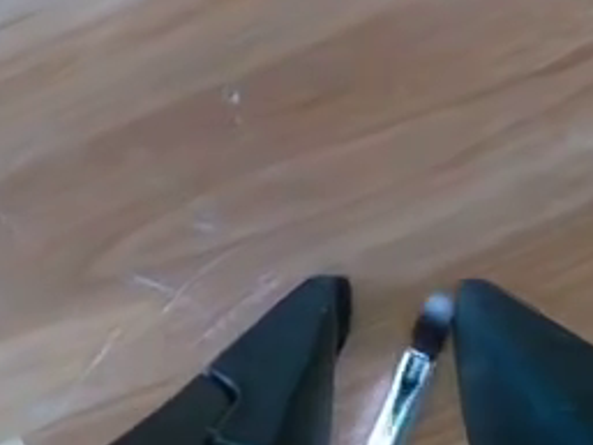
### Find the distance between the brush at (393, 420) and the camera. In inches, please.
4.7 inches

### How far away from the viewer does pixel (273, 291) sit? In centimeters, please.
11.3 centimeters

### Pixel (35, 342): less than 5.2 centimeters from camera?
No

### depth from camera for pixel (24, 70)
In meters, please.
0.095 meters

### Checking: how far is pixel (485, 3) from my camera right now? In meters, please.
0.095 meters

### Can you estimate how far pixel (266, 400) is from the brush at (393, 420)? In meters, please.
0.054 meters

